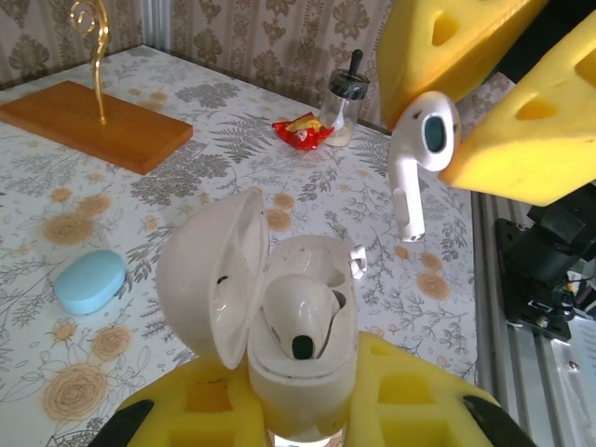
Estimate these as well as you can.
Is the white charging case at (307, 372) more than 80 mm in width?
A) No
B) Yes
A
Moving the light-blue pebble case at (90, 279) toward the white charging case at (307, 372): is that a move to the left or to the right in this view?
A) left
B) right
B
If the robot picked up the light-blue pebble case at (90, 279) and carried it to the white charging case at (307, 372), would that object end up farther from the camera or closer to it than where it started?
A) closer
B) farther
A
